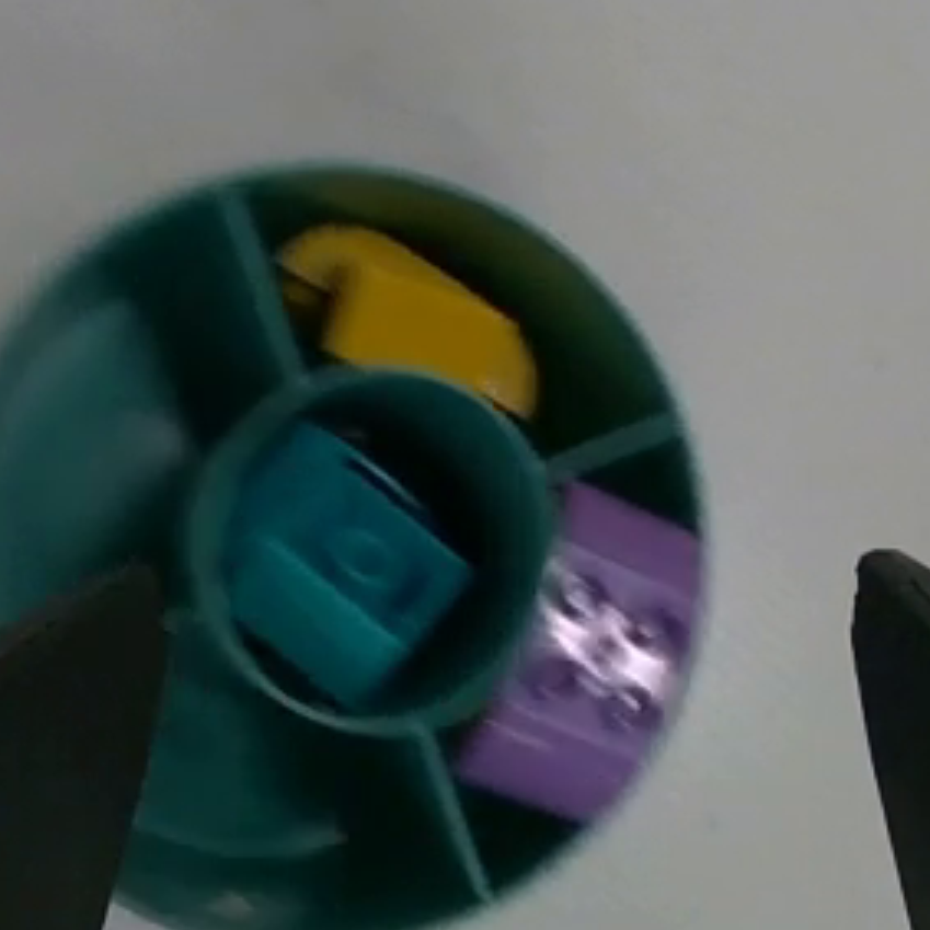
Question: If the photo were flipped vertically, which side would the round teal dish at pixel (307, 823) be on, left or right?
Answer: Left.

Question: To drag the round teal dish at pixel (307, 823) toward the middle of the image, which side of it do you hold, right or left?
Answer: Right.

